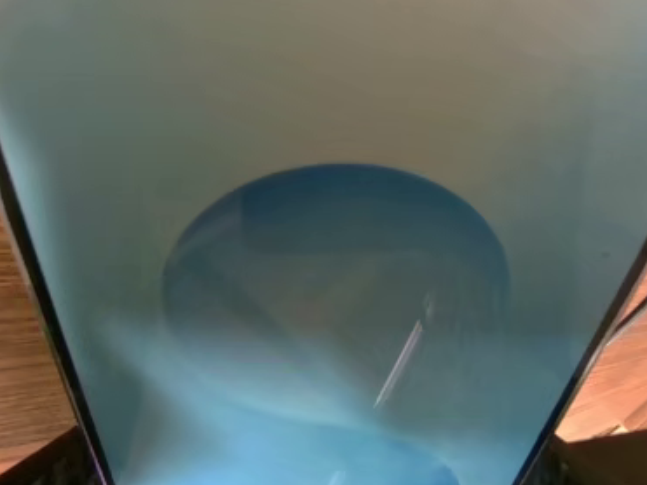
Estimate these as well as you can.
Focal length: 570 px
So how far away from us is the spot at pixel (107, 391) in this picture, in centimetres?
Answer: 7.6 centimetres, roughly.
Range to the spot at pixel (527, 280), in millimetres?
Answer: I'd estimate 68 millimetres.
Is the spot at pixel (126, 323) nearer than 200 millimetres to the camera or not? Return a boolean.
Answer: True
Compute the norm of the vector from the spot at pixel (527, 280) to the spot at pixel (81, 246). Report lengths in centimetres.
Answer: They're about 5.2 centimetres apart.
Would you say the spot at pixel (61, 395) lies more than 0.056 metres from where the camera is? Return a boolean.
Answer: True
